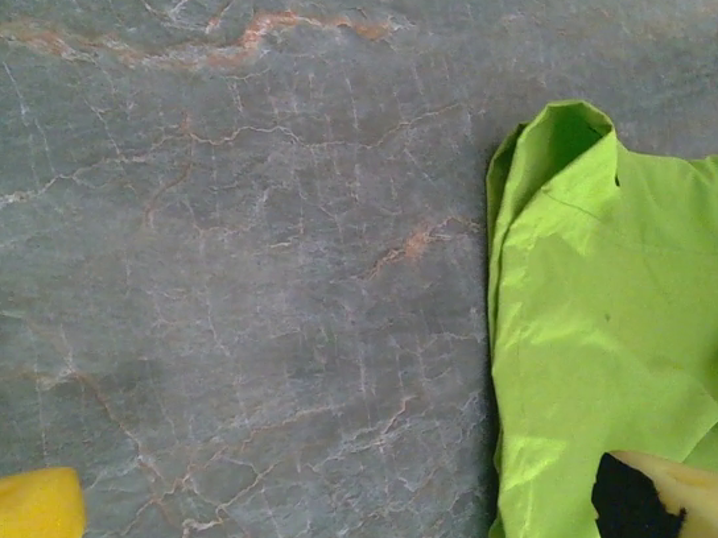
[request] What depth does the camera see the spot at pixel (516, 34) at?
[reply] approx. 31.8 centimeters
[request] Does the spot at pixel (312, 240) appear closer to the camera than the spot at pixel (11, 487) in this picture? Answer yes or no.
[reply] no
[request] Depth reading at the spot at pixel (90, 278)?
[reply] approx. 15.5 centimeters
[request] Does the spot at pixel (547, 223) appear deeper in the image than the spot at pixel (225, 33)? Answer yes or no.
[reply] yes
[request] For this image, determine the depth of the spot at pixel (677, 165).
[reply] approx. 41.3 centimeters
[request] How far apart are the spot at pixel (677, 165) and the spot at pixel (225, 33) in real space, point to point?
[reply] approx. 36.8 centimeters
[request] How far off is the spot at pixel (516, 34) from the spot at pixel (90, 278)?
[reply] approx. 27.9 centimeters
